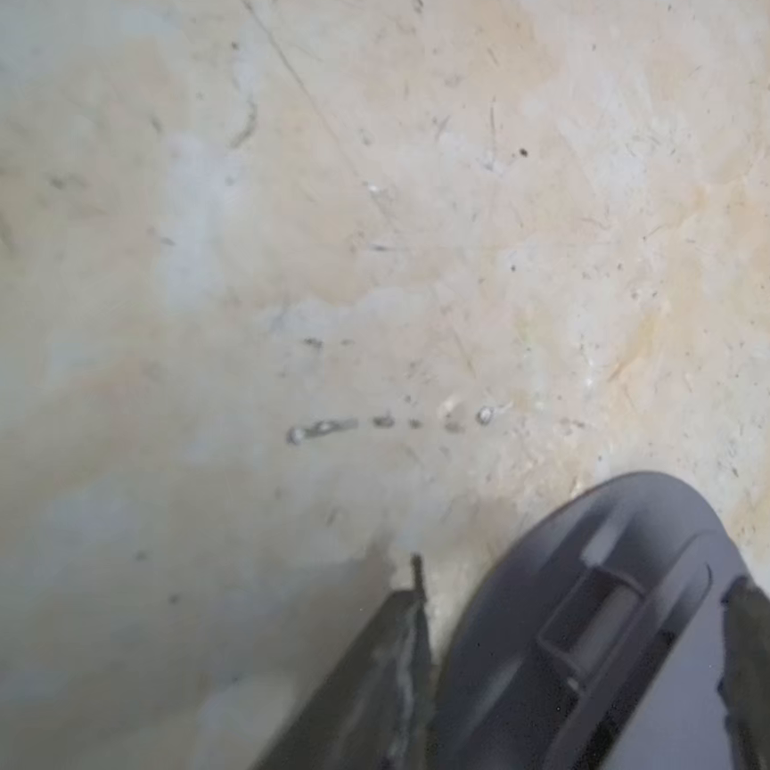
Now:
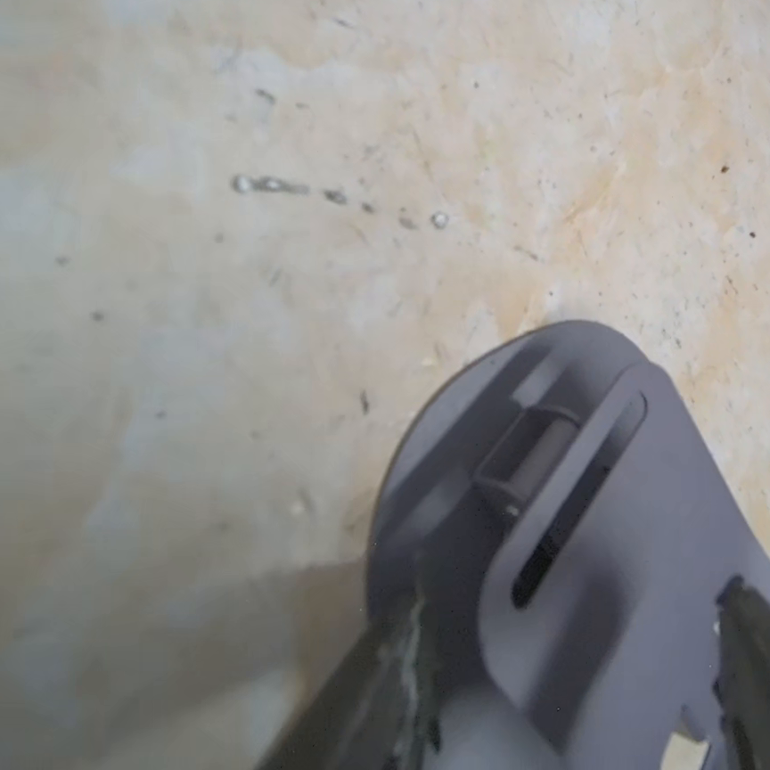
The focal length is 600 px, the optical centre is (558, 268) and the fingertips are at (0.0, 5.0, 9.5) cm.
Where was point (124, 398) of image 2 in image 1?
[202, 670]
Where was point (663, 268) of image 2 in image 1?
[714, 398]
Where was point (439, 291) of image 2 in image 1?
[489, 487]
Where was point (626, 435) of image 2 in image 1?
[694, 602]
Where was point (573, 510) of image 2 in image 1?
[635, 687]
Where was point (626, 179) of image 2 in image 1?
[671, 317]
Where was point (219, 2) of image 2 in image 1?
[265, 265]
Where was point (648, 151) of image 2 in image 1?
[692, 281]
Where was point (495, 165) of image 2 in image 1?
[536, 343]
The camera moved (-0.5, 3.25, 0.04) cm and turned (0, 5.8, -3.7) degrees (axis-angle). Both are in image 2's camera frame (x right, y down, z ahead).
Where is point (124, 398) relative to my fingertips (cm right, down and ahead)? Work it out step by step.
Same point in image 1: (202, 670)
Lens distortion: small
With the camera's turn undone = (202, 670) rotated by (0, -5.8, 3.7) degrees = (86, 671)
Shift in y = 671 - 398 = 273 px
Pixels from centre = 671 - 268 = 403 px
Depth = (focal length · move down - pixels from centre · move ahead) / shift = (600 · 3.25 - 403 · 0.04) / 273 = (1950 - 16.12) / 273 = 1933.88 / 273 = 7.1 cm
Right of the camera = (x - centre x) · depth / focal length = (124 - 558) · 7.1 / 600 = -5.1 cm
Down from the camera = (y - centre y) · depth / focal length = (398 - 268) · 7.1 / 600 = 1.5 cm
From the fingertips = (right, down, depth) - fingertips = (-5.1, 1.5, 7.1) - (0.0, 5.0, 9.5) = (-5.1, -3.5, -2.4) cm
Between the fingers? no
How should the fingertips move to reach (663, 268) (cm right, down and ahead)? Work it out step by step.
Same point in image 1: (714, 398)
Lens distortion: small
With the camera's turn undone = (714, 398) rotated by (0, -5.8, 3.7) degrees = (642, 403)
Shift in y = 403 - 268 = 135 px
Pixels from centre = 403 - 268 = 135 px
Depth = (focal length · move down - pixels from centre · move ahead) / shift = (600 · 3.25 - 135 · 0.04) / 135 = (1950 - 5.4) / 135 = 1944.6 / 135 = 14.4 cm
Right of the camera = (x - centre x) · depth / focal length = (663 - 558) · 14.4 / 600 = 2.5 cm
Down from the camera = (y - centre y) · depth / focal length = (268 - 268) · 14.4 / 600 = 0.0 cm
From the fingertips = (right, down, depth) - fingertips = (2.5, 0.0, 14.4) - (0.0, 5.0, 9.5) = (2.5, -5.0, 4.9) cm
Between the fingers? no
